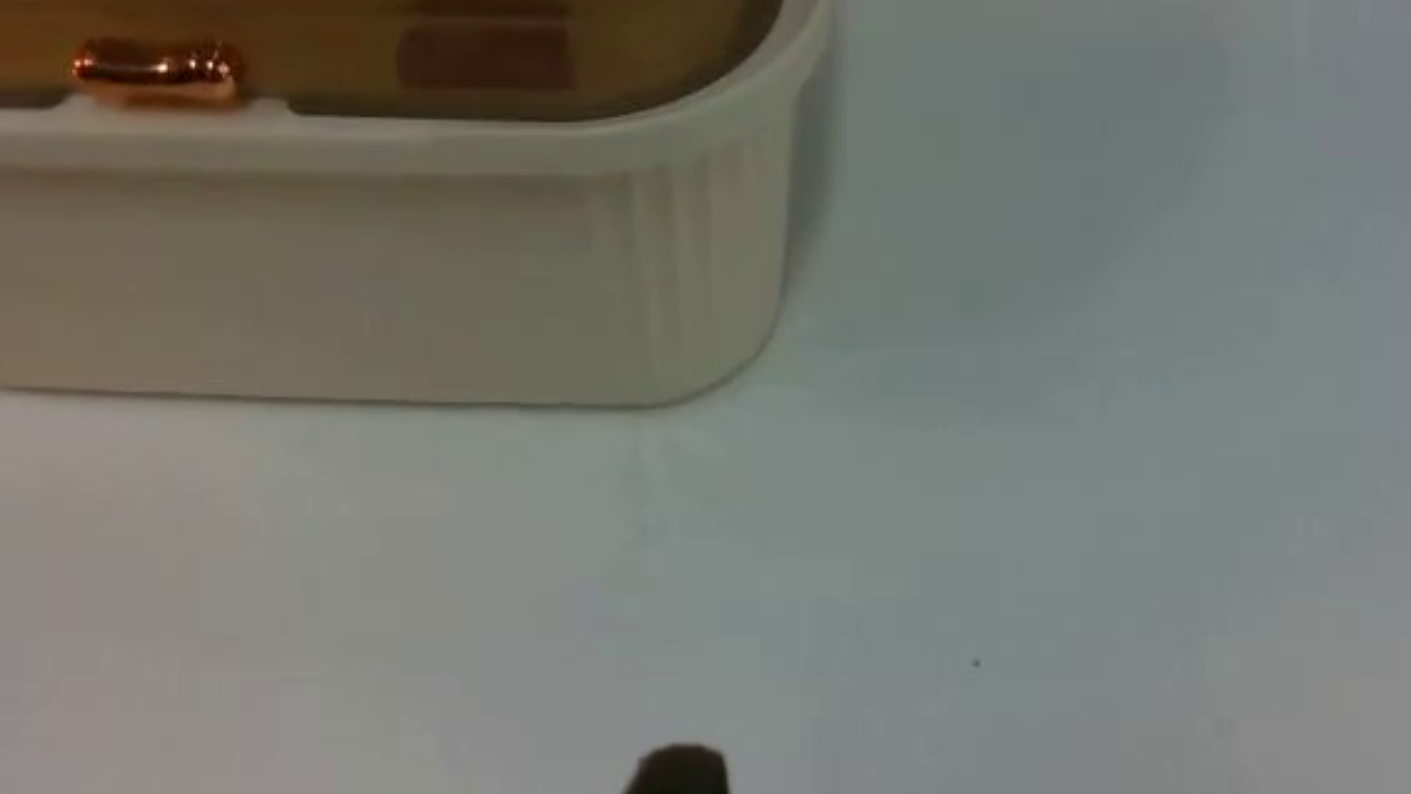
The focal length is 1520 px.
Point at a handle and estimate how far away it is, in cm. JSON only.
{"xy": [158, 71], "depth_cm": 39.5}
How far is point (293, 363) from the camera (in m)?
0.489
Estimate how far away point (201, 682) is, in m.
0.443
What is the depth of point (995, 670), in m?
0.439
